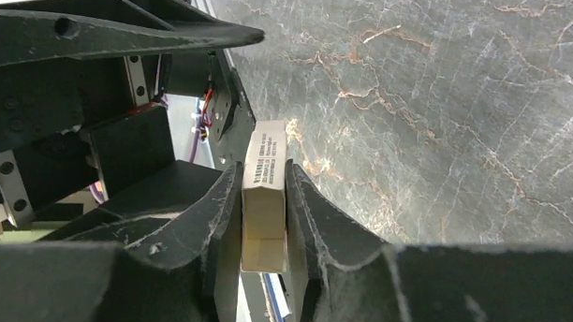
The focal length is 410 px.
<question>How far the fingers are from the small box at pixel (263, 255)?</question>
<answer>3.1 cm.</answer>
